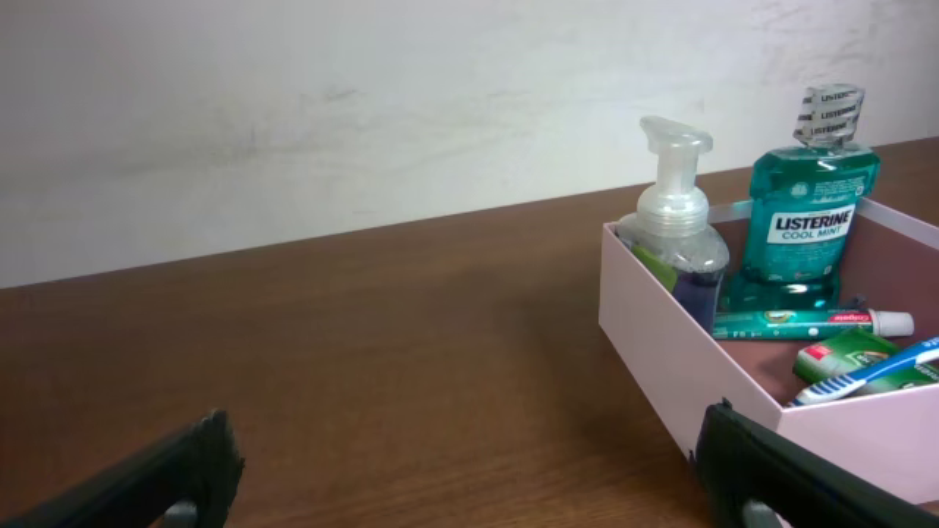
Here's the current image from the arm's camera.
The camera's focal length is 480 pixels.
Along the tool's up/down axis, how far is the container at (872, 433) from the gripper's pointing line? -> 3.2 inches down.
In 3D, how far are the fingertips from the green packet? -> Around 12.8 inches.
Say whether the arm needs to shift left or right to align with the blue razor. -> Right.
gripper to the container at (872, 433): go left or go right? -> Right.
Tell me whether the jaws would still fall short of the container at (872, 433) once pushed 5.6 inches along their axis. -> No.
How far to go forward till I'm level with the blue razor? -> Around 5.7 inches.
